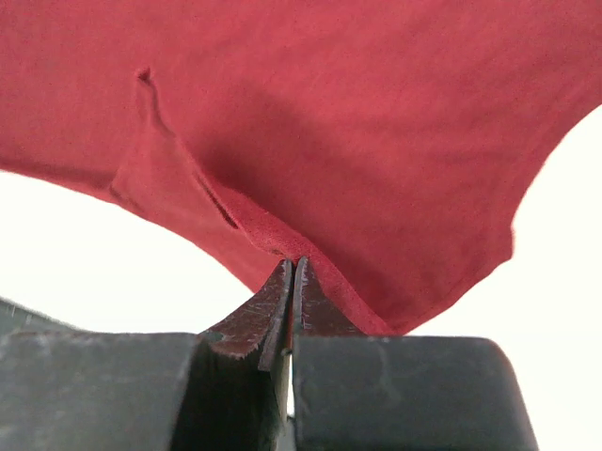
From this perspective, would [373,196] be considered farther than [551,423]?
No

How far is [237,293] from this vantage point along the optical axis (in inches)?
11.49

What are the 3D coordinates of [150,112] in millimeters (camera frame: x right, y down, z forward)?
(-113, -80, 263)

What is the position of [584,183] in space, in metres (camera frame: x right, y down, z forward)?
(0.215, -0.031, 0.285)

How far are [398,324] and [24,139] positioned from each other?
0.32 meters

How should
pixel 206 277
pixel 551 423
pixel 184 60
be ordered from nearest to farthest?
pixel 184 60, pixel 206 277, pixel 551 423

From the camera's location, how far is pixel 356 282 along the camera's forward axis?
0.951 feet

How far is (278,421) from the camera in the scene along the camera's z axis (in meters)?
0.08

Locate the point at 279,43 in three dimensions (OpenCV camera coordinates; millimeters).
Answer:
(-20, -128, 262)

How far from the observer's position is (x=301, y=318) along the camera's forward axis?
8.8cm

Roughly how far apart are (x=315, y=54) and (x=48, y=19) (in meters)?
0.19

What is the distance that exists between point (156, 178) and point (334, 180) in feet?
0.41

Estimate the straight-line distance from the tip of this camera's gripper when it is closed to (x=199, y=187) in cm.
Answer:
11.8

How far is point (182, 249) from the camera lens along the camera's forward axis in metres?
0.28

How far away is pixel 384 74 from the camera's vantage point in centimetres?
26.7

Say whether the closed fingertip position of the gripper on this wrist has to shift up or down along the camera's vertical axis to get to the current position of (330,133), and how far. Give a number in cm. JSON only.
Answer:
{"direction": "up", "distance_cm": 8.4}

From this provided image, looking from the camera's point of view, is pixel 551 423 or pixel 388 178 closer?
pixel 388 178

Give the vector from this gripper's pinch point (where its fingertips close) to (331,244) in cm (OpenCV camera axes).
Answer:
(2.3, -0.2, 13.6)

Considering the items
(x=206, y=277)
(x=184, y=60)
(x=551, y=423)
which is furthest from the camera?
(x=551, y=423)

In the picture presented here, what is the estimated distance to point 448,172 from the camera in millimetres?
279

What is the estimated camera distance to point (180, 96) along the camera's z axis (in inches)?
10.49

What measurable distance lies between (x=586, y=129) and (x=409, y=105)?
0.453 feet

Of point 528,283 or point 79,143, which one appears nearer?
point 79,143

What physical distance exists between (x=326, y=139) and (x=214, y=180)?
87mm

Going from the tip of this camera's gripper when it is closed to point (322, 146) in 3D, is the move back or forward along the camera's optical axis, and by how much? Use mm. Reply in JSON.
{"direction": "forward", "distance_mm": 123}

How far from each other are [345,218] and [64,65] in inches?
9.10

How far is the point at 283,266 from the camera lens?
0.438 feet
